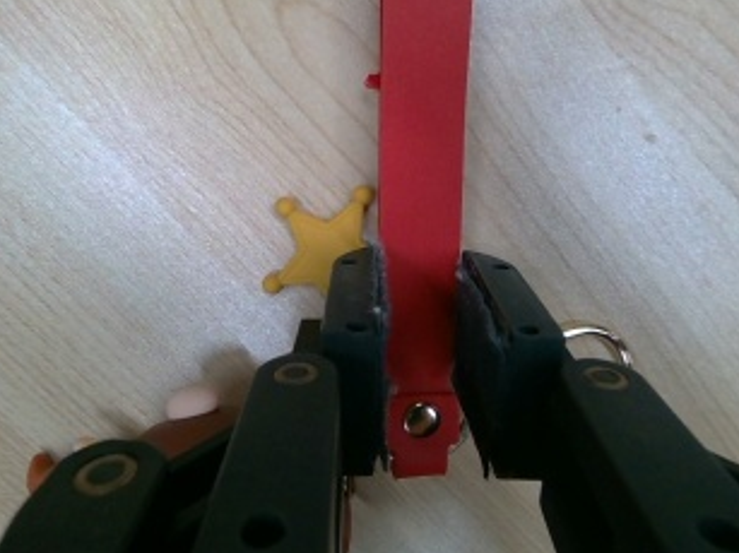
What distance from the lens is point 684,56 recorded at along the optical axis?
0.106m

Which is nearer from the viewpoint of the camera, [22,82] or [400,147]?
[400,147]

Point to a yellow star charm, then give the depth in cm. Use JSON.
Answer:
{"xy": [323, 241], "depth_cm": 11.1}

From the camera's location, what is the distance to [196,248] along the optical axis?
0.366ft

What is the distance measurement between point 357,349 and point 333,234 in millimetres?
41

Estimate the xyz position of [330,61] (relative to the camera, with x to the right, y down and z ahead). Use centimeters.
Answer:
(-0.8, -4.4, 10.6)

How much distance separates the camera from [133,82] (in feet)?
0.349

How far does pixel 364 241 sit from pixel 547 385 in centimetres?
5.1

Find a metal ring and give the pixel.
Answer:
(588,340)

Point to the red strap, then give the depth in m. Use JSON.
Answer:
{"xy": [422, 169], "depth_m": 0.087}

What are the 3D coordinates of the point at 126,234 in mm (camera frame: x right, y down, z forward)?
(-51, -9, 111)

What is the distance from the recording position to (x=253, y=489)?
0.053 meters

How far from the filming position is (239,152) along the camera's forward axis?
10.9 cm

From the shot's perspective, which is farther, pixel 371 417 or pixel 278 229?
pixel 278 229

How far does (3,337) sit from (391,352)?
86 mm

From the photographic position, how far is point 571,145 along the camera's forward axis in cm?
10.9

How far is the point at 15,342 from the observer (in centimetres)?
11.5

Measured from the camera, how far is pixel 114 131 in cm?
10.8
